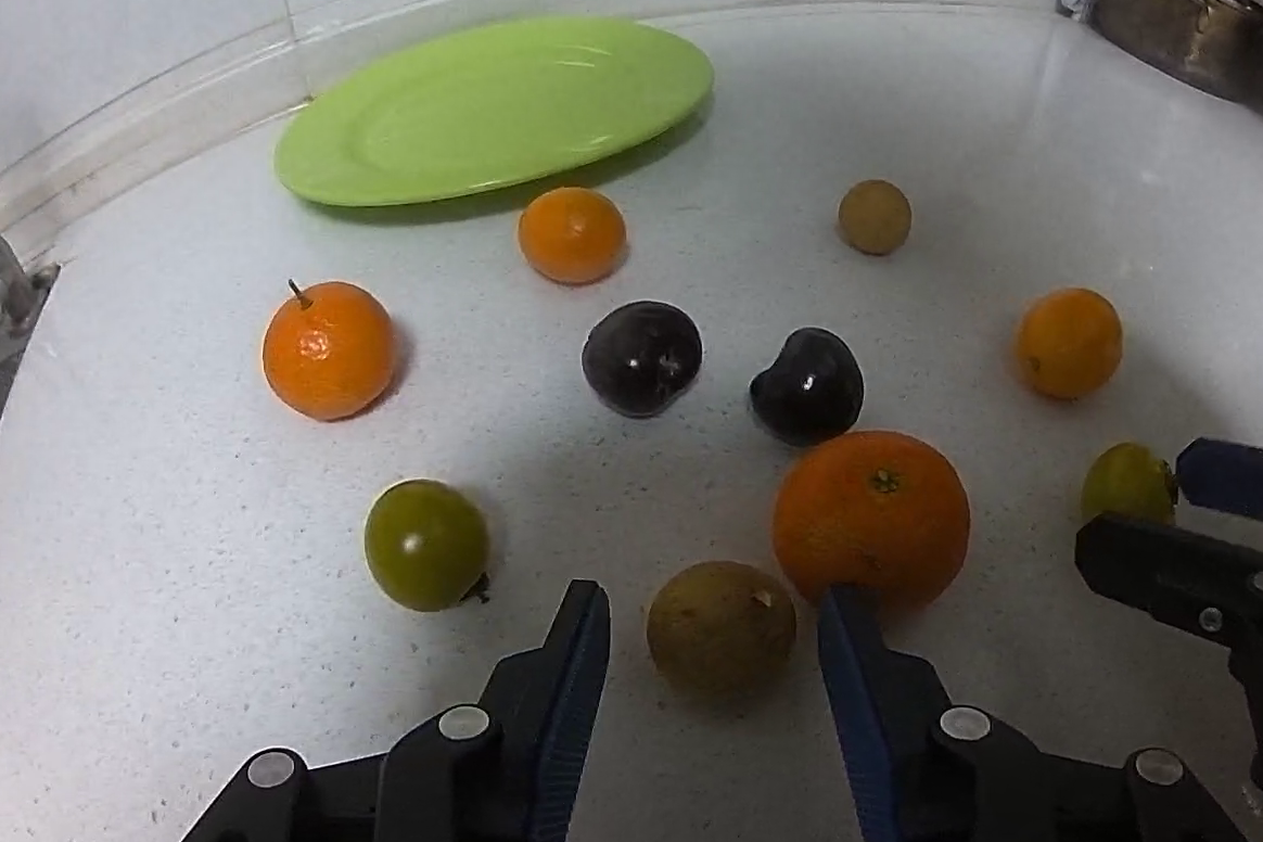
1. the round brown fruit located at (723,625) how wide
About 2.7 centimetres
2. From this vantage point, how far off is the round brown fruit located at (723,625)?
About 11.4 centimetres
3. How far off is the green plate located at (512,101) from the round brown fruit located at (723,625)?
About 29.4 centimetres
